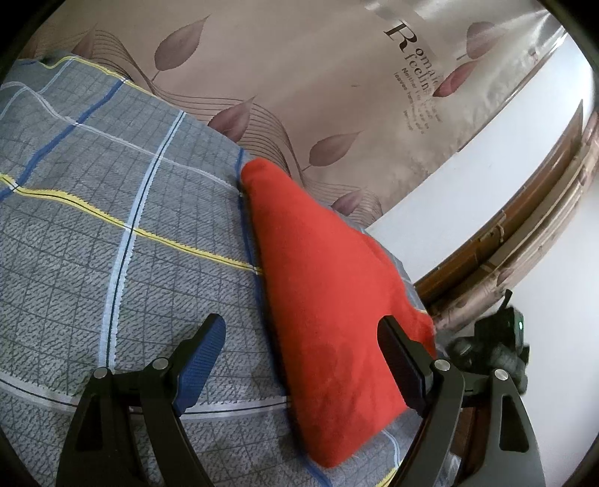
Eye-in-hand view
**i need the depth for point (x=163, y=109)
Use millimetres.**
210 mm

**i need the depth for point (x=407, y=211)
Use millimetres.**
529 mm

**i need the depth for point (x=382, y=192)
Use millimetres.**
463 mm

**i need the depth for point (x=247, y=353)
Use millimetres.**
132 mm

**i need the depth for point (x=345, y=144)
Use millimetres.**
339 mm

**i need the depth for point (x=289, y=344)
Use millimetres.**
138 mm

